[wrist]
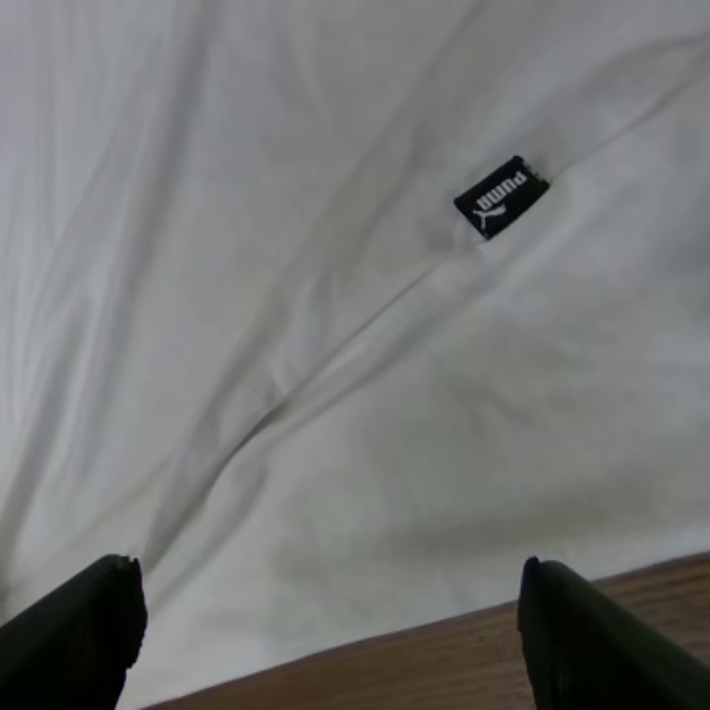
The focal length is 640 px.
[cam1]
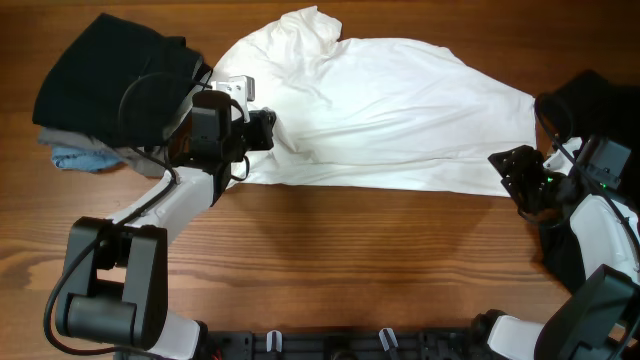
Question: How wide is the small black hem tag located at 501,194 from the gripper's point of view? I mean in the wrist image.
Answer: 0.011 meters.

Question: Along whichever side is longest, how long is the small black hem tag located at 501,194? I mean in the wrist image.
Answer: 0.015 meters.

